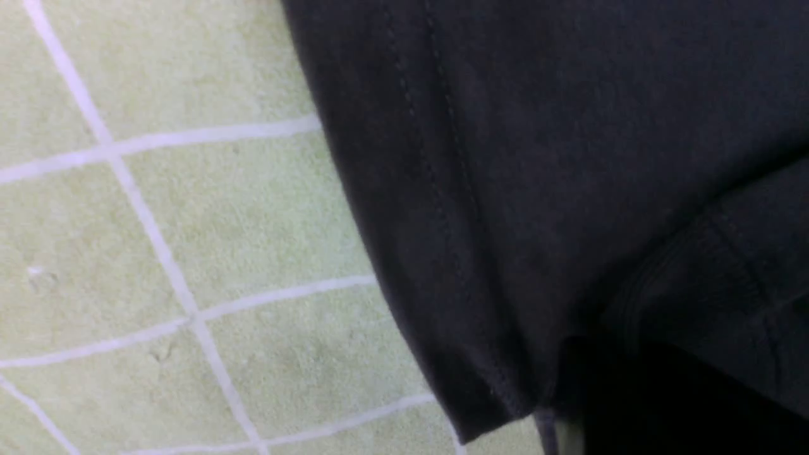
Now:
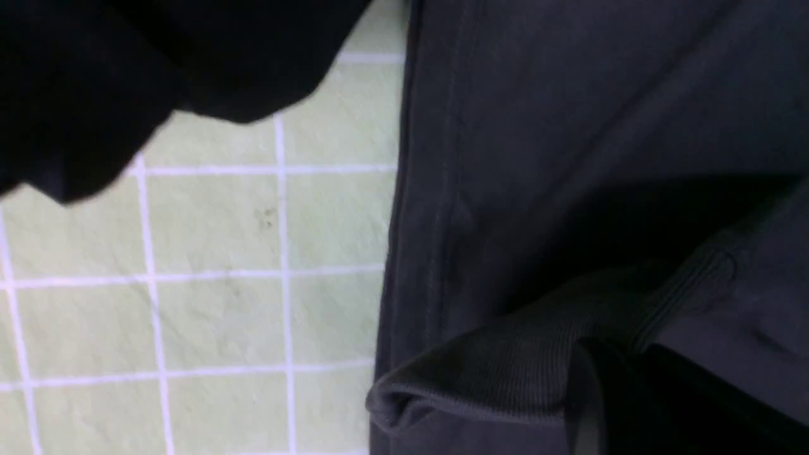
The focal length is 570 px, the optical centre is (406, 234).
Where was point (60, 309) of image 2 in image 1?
out of view
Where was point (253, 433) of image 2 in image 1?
out of view
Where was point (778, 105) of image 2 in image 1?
out of view
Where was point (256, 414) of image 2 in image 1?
out of view
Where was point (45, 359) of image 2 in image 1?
out of view
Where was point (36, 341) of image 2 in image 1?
out of view
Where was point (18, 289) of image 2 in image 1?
out of view
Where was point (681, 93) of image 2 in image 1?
out of view
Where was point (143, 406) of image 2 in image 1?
out of view
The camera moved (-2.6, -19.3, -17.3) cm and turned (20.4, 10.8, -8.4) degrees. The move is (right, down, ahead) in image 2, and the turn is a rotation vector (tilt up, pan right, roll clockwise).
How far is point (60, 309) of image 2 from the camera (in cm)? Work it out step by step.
Match in image 1: out of view, so can't triangulate
Depth: about 20.6 cm
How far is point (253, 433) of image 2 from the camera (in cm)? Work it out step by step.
Match in image 1: out of view, so can't triangulate
Depth: about 22.9 cm
